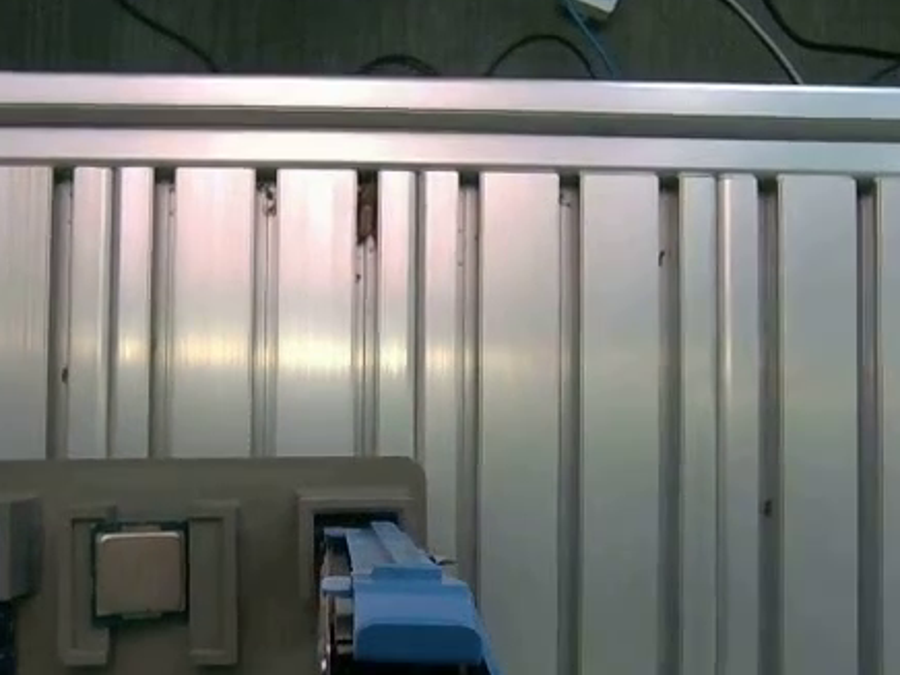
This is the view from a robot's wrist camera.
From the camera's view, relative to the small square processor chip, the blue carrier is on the right.
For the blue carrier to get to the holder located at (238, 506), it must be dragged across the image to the left.
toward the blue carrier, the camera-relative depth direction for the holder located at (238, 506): closer
